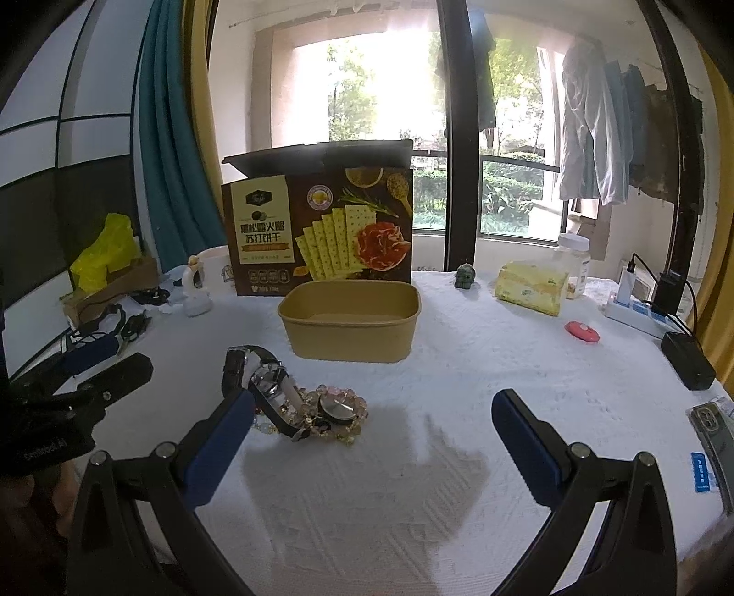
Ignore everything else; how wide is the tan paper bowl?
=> 5.8 inches
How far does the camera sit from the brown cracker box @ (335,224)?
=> 16.9 inches
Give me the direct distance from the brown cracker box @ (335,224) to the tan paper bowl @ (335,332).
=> 8.1 inches
